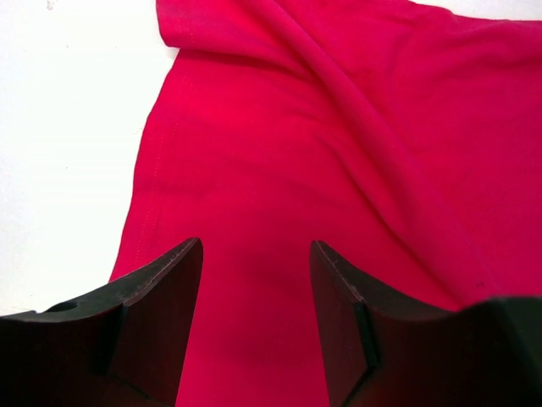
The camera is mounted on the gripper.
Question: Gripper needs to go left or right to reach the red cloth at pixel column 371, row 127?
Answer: right

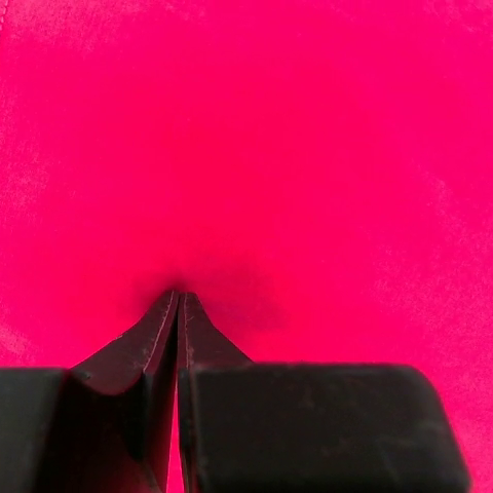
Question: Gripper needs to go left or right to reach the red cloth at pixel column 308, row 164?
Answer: right

